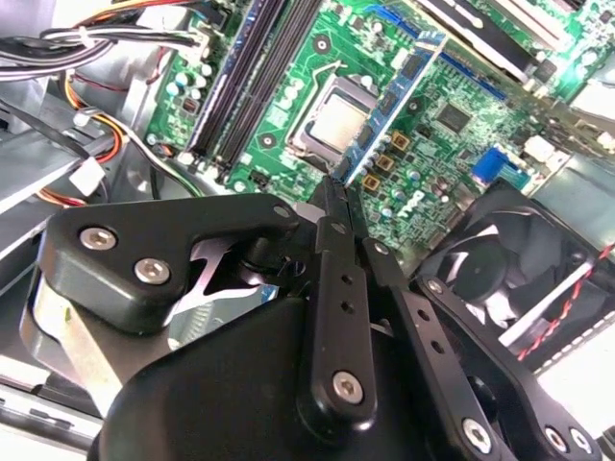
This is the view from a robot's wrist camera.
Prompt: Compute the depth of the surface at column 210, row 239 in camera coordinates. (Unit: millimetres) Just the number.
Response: 95

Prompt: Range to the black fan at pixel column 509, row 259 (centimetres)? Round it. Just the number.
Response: 20

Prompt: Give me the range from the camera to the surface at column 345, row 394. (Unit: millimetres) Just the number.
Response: 64

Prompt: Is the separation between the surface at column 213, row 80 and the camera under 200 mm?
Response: no

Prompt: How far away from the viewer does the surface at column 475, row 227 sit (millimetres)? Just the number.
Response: 245

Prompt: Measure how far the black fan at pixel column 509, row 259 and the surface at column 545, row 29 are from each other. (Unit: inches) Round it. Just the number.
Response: 6

